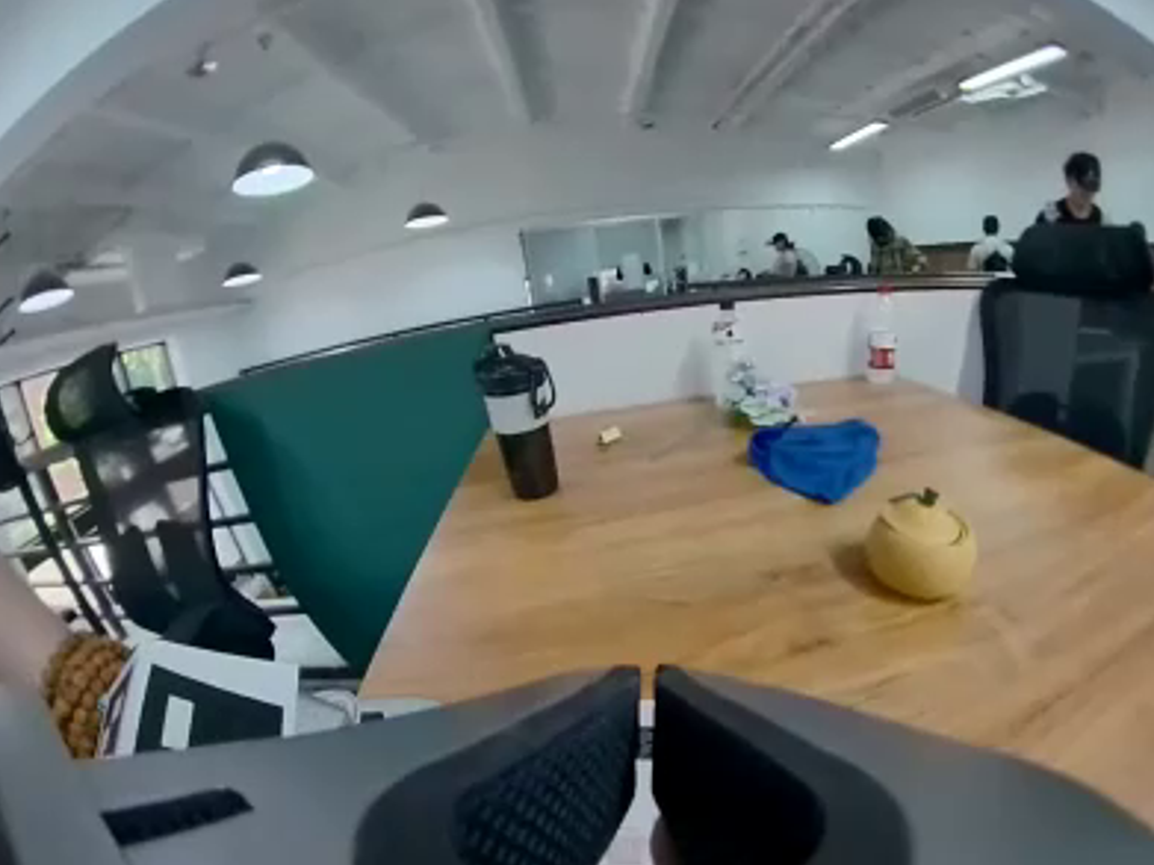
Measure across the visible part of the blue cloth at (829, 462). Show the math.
True span ≈ 17.8 cm
Endpoints: (751, 466), (878, 460)
Apparent span = √((878 − 751)² + (466 − 460)²) = 127 px
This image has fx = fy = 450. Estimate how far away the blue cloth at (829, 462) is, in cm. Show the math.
Distance = focal length × true span ÷ apparent span = 450 × 17.8 ÷ 127 = 63.1 cm
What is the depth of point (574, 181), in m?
5.149
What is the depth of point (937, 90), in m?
3.180
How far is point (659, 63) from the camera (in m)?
3.750
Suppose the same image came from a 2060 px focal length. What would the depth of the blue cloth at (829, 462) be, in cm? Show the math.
Distance = focal length × true span ÷ apparent span = 2060 × 17.8 ÷ 127 = 288.7 cm
